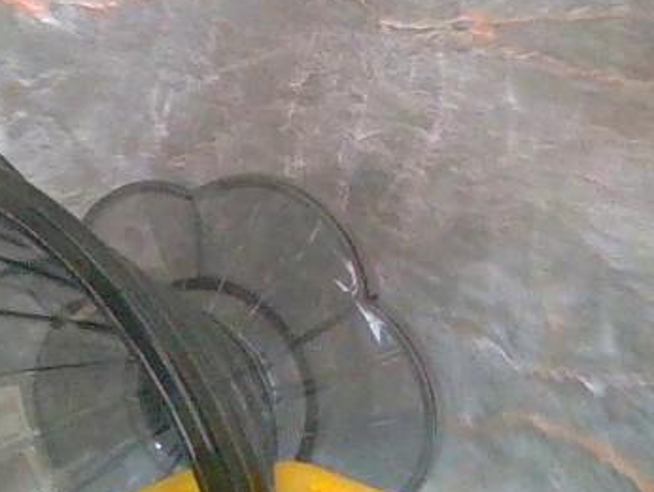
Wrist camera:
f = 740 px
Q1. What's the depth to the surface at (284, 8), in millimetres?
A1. Roughly 223 millimetres from the viewpoint.

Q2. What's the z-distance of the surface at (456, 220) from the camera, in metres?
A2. Its depth is about 0.203 metres.

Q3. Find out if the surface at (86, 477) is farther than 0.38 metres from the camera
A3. no

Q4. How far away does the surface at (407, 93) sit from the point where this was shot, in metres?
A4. Its depth is about 0.209 metres.

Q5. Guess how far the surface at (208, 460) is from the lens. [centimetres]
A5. Roughly 7.3 centimetres from the viewpoint.

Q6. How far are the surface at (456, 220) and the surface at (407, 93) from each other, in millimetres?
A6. The distance is about 38 millimetres.

